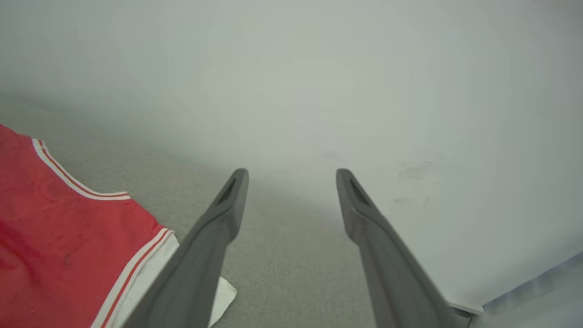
farther from camera: the point at (443, 281) than the pale wall at (319, 68)? Reply YES or NO. YES
does the point at (156, 239) sit further than 600 millimeters away from the lens
Reply YES or NO. NO
Taking the point at (69, 188) as the closer one, how much farther is the point at (337, 97)? [mm] 156 millimeters
Tell me which of the point at (54, 145) and the point at (517, 178) is more distant from the lens. The point at (517, 178)
If I drew a straight line from the point at (69, 188) to the point at (337, 97), how long would it be? [mm] 463 millimeters
need distance the pale wall at (319, 68) to the point at (517, 178)
[mm] 512 millimeters
